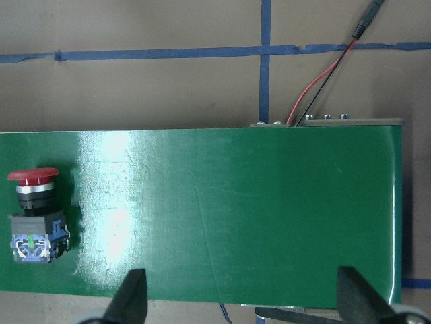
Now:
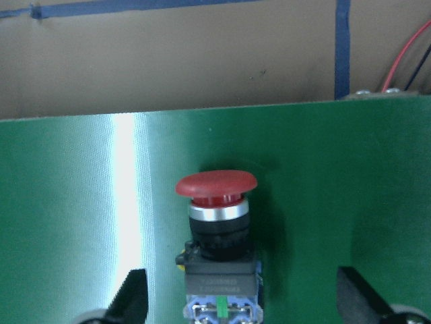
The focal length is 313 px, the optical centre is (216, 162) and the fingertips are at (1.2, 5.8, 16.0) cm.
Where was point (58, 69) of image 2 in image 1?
[71, 96]
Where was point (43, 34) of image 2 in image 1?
[61, 72]
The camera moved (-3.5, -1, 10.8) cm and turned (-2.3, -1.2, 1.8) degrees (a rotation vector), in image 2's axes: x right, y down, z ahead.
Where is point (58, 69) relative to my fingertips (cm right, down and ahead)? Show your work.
In image 1: (71, 96)
Lens distortion: small
Corrected for the turn = (71, 96) rotated by (2.3, 1.2, -1.8) degrees = (75, 88)
Shift in y = 88 − 69 = 19 px
Pixels from centre = 88 − 162 = -74 px
Depth = (focal length × move down − pixels from centre × move ahead) ÷ shift = (313 × (-1) − (-74) × 10.8) ÷ 19 = (-313 − (-799.2)) ÷ 19 = 486.2 ÷ 19 = 25.6 cm
Right of the camera = (x − centre x) × depth ÷ focal length = (58 − 216) × 25.6 ÷ 313 = -12.9 cm
Down from the camera = (y − centre y) × depth ÷ focal length = (69 − 162) × 25.6 ÷ 313 = -7.6 cm
From the fingertips = (right, down, depth) − fingertips = (-12.9, -7.6, 25.6) − (1.2, 5.8, 16.0) = (-14.1, -13.4, 9.6) cm
Between the fingers? no
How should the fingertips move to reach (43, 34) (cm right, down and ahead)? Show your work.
In image 1: (61, 72)
Lens distortion: small
Corrected for the turn = (61, 72) rotated by (2.3, 1.2, -1.8) degrees = (64, 64)
Shift in y = 64 − 34 = 30 px
Pixels from centre = 64 − 162 = -98 px
Depth = (focal length × move down − pixels from centre × move ahead) ÷ shift = (313 × (-1) − (-98) × 10.8) ÷ 30 = (-313 − (-1058.4)) ÷ 30 = 745.4 ÷ 30 = 24.8 cm
Right of the camera ≈ -13.8 cm
Down from the camera ≈ -10.1 cm
From the fingertips = (right, down, depth) − fingertips = (-13.8, -10.1, 24.8) − (1.2, 5.8, 16.0) = (-15.0, -15.9, 8.8) cm
Between the fingers? no
